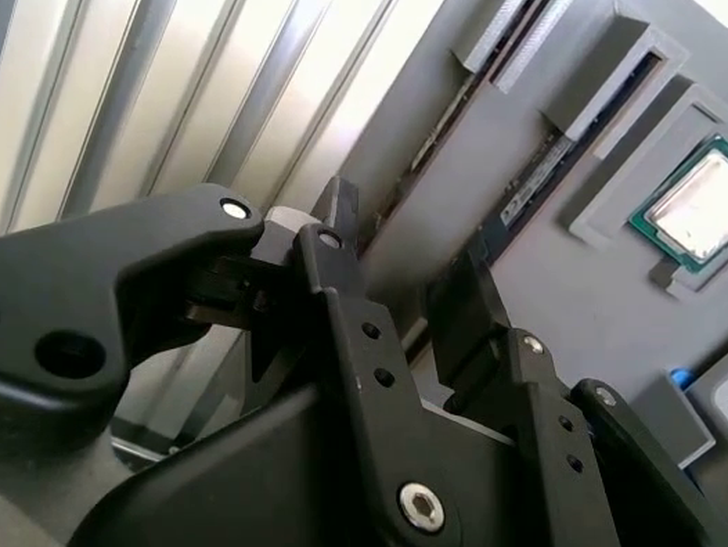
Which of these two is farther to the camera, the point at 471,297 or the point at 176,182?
the point at 176,182

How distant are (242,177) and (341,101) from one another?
43 mm

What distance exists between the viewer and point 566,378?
0.752 ft

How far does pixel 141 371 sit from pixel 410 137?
0.499 ft

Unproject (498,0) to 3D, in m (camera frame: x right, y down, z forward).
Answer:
(0.035, -0.072, 0.140)

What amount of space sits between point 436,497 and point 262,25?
0.147 meters

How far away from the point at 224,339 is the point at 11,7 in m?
0.133

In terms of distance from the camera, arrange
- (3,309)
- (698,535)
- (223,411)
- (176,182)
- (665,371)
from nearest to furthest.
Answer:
1. (3,309)
2. (698,535)
3. (176,182)
4. (665,371)
5. (223,411)

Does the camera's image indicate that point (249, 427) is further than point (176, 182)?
No

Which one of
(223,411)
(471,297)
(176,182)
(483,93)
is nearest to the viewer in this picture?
(471,297)

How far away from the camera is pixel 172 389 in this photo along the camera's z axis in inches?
9.53

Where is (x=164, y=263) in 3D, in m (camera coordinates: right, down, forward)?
(-0.033, -0.002, 0.090)

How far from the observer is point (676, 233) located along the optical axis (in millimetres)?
180

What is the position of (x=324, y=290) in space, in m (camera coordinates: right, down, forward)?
(-0.007, 0.003, 0.100)

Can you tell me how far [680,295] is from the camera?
19.4 centimetres

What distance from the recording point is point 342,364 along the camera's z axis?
8.0 cm

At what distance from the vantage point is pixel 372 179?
187mm

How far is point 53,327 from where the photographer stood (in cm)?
6.3

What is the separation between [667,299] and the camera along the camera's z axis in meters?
0.209

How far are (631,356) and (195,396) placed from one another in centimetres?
18.7

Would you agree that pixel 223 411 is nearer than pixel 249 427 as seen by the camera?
No

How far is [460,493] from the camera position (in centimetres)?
7.6

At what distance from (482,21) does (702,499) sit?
0.405ft
